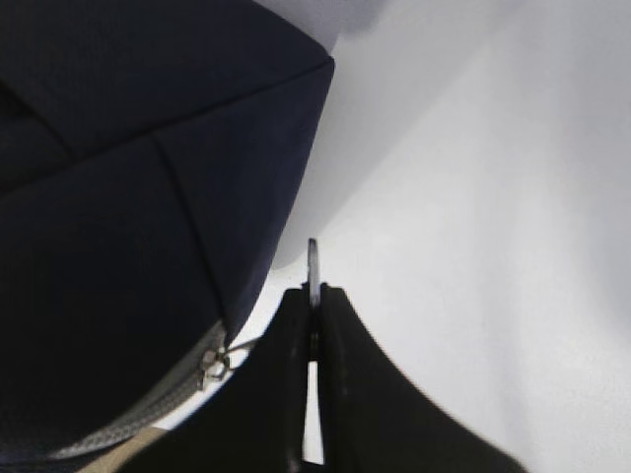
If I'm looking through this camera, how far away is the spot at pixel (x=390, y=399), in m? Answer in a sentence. From where the picture was taken, the spot at pixel (x=390, y=399) is about 0.073 meters away.
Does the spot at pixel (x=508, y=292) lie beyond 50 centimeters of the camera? no
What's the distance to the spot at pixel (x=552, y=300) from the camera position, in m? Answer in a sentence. The camera sees the spot at pixel (x=552, y=300) at a depth of 0.208 meters.
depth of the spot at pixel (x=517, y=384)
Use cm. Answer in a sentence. The spot at pixel (x=517, y=384) appears at a camera distance of 23.1 centimeters.
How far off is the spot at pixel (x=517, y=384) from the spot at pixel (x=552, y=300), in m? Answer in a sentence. The real-world distance between the spot at pixel (x=552, y=300) and the spot at pixel (x=517, y=384) is approximately 0.050 meters.
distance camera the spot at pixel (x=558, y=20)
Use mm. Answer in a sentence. In camera coordinates, the spot at pixel (x=558, y=20) has a depth of 168 millimeters.
